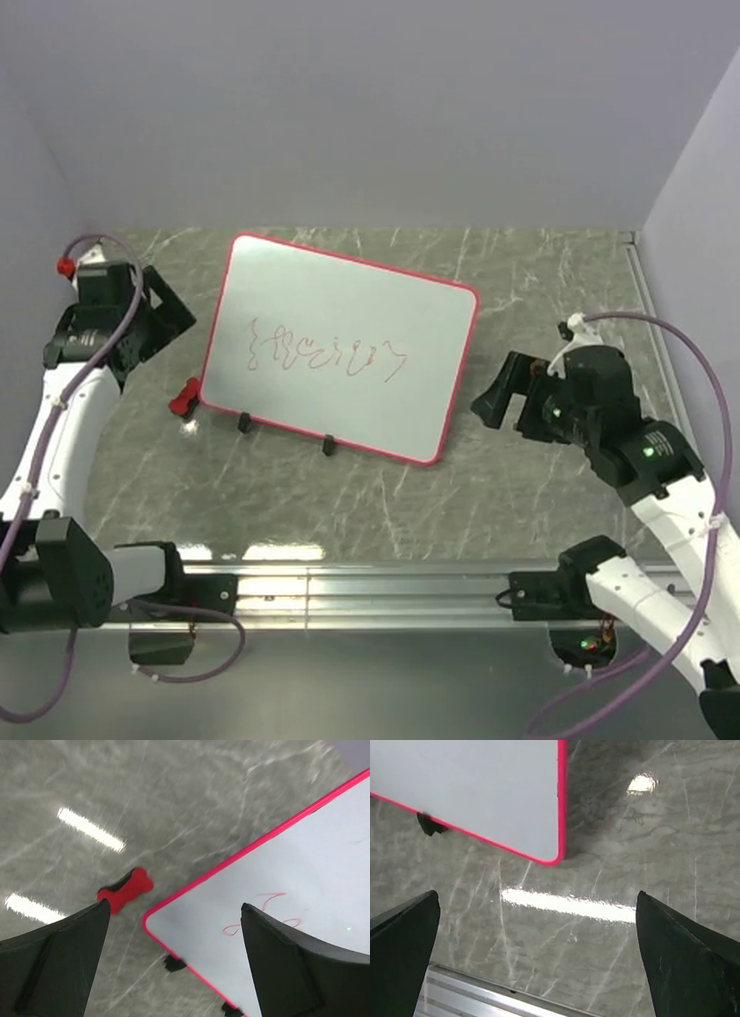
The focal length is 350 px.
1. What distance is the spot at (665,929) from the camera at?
approximately 11.1cm
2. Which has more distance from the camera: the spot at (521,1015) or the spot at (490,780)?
the spot at (521,1015)
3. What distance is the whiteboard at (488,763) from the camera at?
approximately 28.5cm
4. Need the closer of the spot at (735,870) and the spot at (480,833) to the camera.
the spot at (735,870)
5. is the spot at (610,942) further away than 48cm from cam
no
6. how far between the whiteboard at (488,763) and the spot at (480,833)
approximately 9.1cm
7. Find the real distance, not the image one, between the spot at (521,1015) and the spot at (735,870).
approximately 27.1cm
